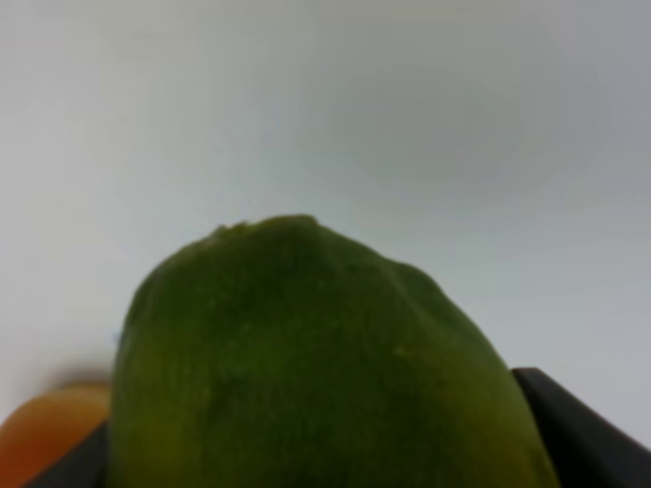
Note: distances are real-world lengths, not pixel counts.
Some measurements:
Point (286,129) lies at a distance from point (349,170) of about 1.0 inches.
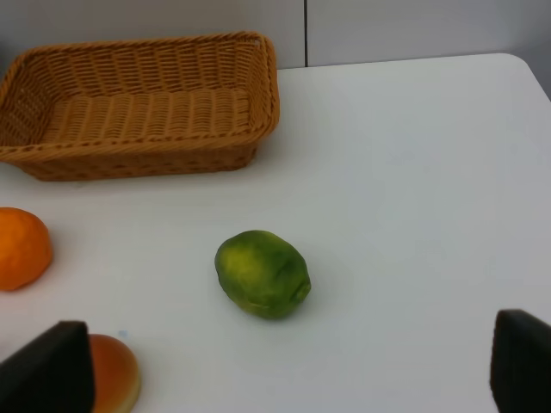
Point (106,219) lies at a distance from point (331,106) of about 11.2 inches.
